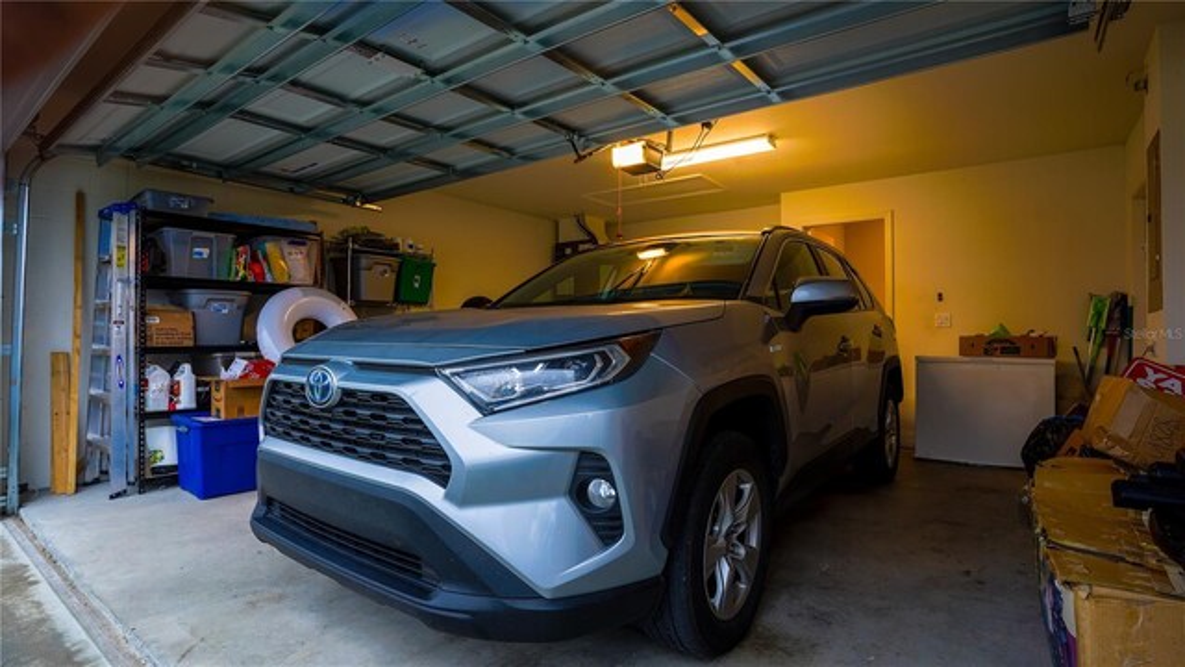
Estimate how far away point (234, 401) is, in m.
4.02
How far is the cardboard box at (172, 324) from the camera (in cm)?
406.2
